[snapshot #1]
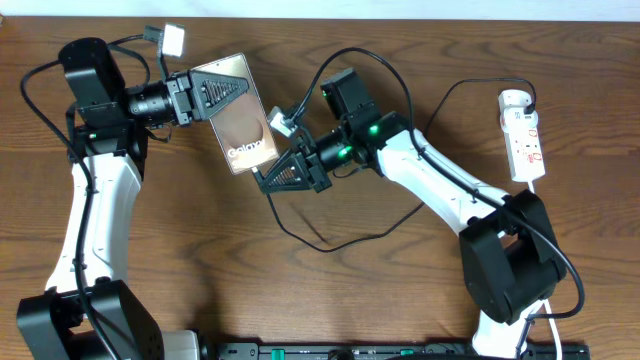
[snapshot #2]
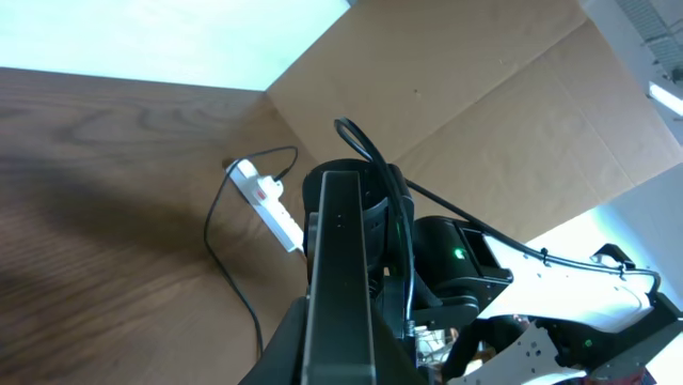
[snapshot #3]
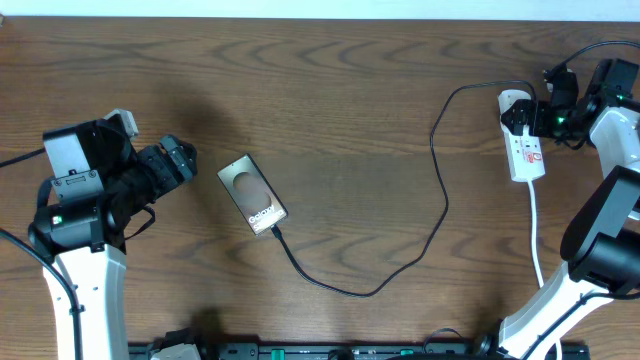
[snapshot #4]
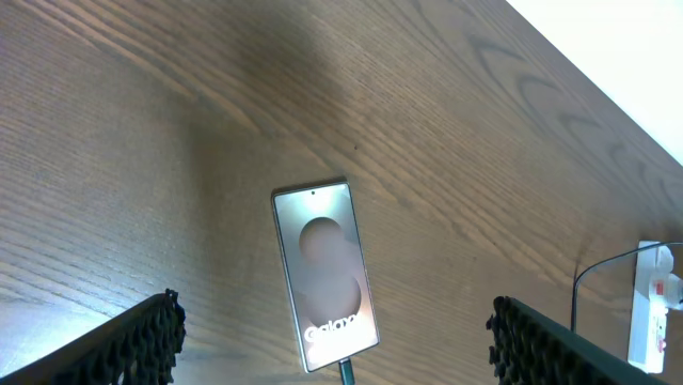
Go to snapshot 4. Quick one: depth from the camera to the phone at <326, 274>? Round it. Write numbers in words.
Thirty-two centimetres.
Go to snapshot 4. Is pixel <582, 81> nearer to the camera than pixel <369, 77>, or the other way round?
Pixel <369, 77>.
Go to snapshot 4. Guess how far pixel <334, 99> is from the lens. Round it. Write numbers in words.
Thirty-six centimetres.
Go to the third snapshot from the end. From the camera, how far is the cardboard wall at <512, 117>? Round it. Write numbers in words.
Ninety-one centimetres.
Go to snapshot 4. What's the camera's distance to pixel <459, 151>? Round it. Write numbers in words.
Forty-three centimetres.
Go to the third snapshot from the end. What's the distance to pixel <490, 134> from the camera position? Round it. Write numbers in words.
Ninety-three centimetres.
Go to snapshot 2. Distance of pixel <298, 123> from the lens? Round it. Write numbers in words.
One hundred eight centimetres.
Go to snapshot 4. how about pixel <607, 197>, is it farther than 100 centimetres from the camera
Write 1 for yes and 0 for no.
0
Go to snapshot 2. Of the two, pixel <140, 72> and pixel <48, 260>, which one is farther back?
Pixel <140, 72>.
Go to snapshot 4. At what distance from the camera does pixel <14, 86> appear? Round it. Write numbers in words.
Twenty-four centimetres.
